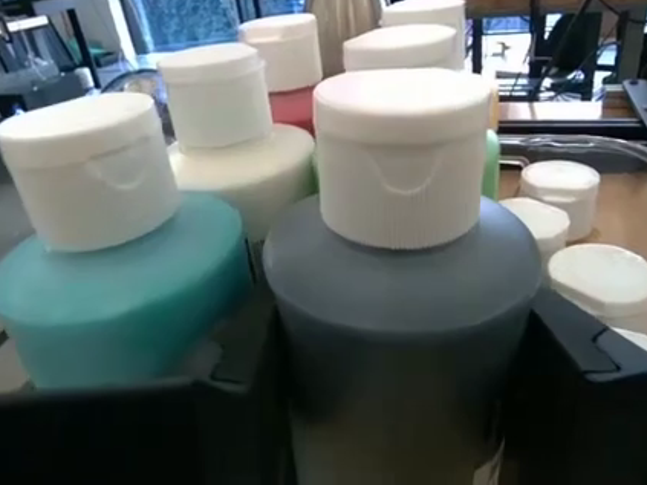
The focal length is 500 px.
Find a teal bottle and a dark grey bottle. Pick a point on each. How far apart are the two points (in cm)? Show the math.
Teal bottle: pixel (113, 288), depth ≈ 8.3 cm
Dark grey bottle: pixel (406, 317), depth ≈ 7.2 cm
Offset across the image ≈ 4.8 cm
Depth offset = 8.3 − 7.2 = 1.1 cm
Total distance = √(offset across the image² + depth offset²) = √(4.8² + 1.1²) = 4.9 cm
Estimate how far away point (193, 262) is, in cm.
8.9
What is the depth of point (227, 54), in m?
0.120
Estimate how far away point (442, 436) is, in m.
0.082
